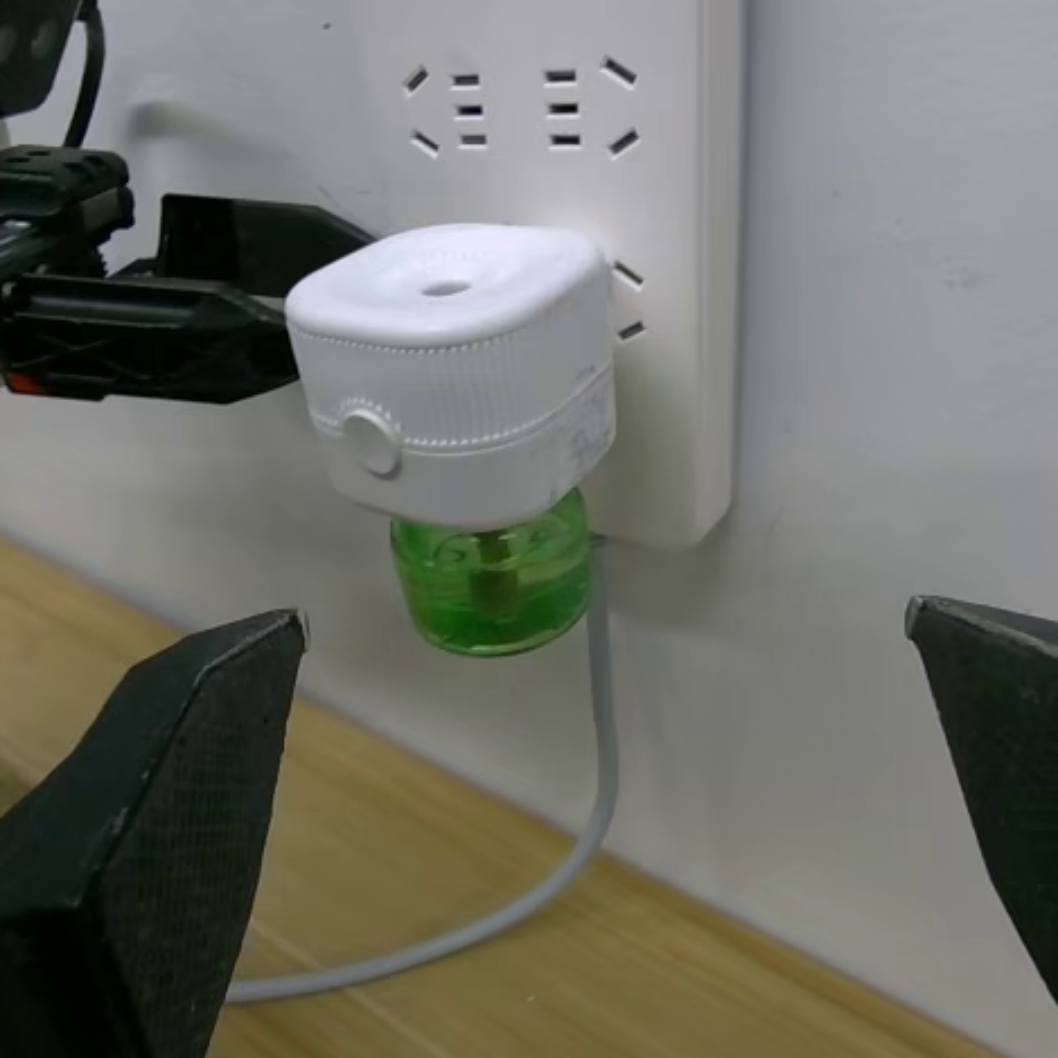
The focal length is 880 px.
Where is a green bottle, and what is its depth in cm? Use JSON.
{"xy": [492, 592], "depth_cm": 18.9}
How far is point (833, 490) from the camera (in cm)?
22.8
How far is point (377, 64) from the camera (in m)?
0.199
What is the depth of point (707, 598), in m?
0.265
